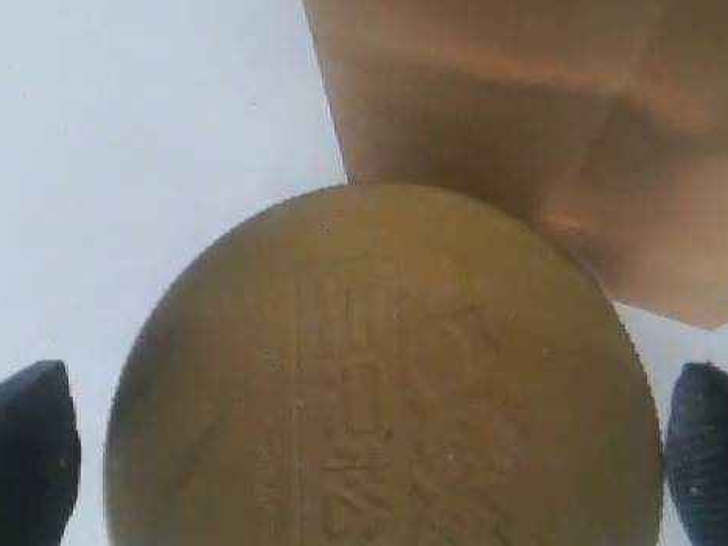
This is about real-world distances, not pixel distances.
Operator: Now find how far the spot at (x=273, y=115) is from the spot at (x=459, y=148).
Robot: 148 millimetres
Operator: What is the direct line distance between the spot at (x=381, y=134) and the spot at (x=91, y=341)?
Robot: 167 millimetres
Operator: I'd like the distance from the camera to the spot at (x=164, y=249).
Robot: 314 millimetres
